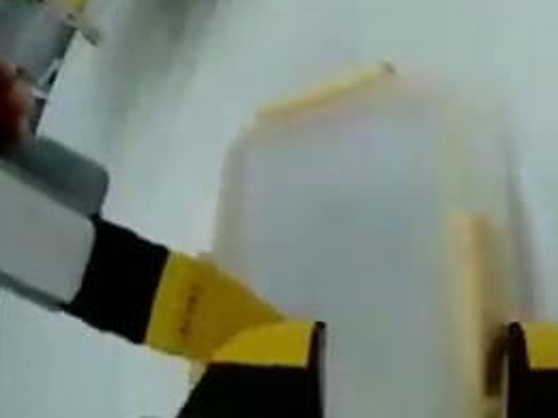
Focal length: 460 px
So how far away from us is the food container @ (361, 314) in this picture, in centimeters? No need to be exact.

21

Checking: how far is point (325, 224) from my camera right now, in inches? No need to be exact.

10

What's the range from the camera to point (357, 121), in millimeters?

249

